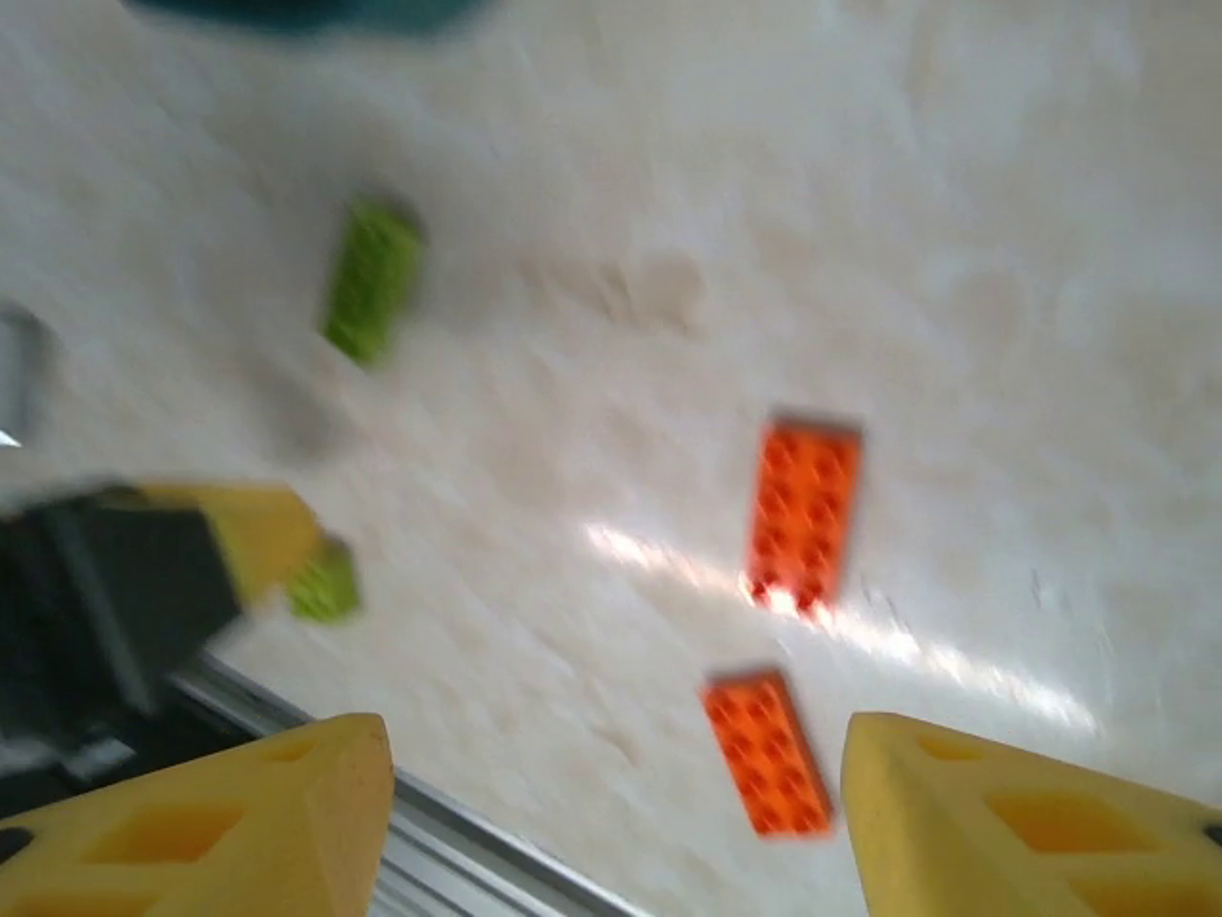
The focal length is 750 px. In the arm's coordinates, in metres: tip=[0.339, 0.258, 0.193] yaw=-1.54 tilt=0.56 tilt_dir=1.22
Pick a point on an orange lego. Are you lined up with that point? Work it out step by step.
Orange lego: at (753, 715)
Where the gripper would land: (885, 456)
Offset right in the picture ~ -0.038 m
Offset up in the picture ~ -0.104 m
Picture right, in the arm's axes = (cos(yaw), sin(yaw)) = (cos(-1.54), sin(-1.54)) = (0.031, -1.000)
Picture up, in the arm's axes = (-sin(yaw), cos(yaw)) = (1.000, 0.031)
Move = offset right * picture right + offset up * picture up = -0.038 * (0.031, -1.000) + (-0.104) * (1.000, 0.031) = (-0.105, 0.035) m
New position = tip + move = (0.339, 0.258) + (-0.105, 0.035) = (0.234, 0.293) m
Length of the move = sqrt((-0.105)**2 + 0.035**2) = 0.111 m
Lined up (within 0.02 m)? 0.111 >= 0.02, so no
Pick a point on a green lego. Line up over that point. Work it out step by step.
Green lego: at (379, 262)
Where the gripper would land: (885, 456)
Offset right in the picture ~ -0.198 m
Offset up in the picture ~ 0.062 m
Picture right, in the arm's axes = (cos(yaw), sin(yaw)) = (cos(-1.54), sin(-1.54)) = (0.031, -1.000)
Picture up, in the arm's axes = (-sin(yaw), cos(yaw)) = (1.000, 0.031)
Move = offset right * picture right + offset up * picture up = -0.198 * (0.031, -1.000) + 0.062 * (1.000, 0.031) = (0.056, 0.200) m
New position = tip + move = (0.339, 0.258) + (0.056, 0.200) = (0.395, 0.458) m
Length of the move = sqrt(0.056**2 + 0.200**2) = 0.208 m
Already lined up (within 0.02 m)? 0.208 >= 0.02, so no
